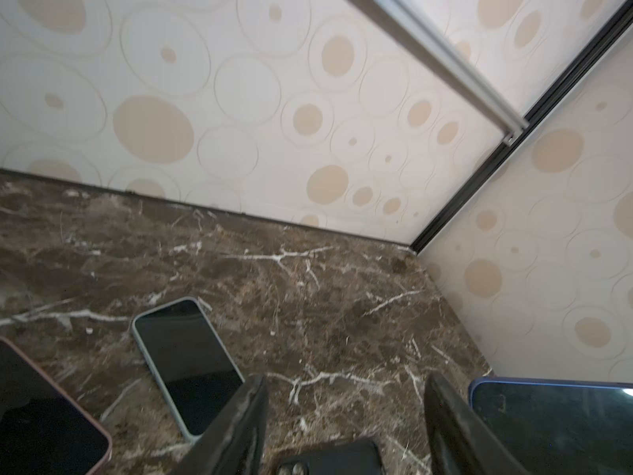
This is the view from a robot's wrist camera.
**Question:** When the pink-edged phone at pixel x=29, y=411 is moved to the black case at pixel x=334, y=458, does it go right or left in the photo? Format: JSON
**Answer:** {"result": "right"}

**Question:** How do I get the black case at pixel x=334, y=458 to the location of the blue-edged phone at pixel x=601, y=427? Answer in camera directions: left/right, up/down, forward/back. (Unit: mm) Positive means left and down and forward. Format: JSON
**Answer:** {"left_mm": -169, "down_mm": -149, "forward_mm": -168}

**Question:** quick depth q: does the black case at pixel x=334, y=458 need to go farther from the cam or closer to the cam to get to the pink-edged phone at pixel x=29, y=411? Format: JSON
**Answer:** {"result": "closer"}

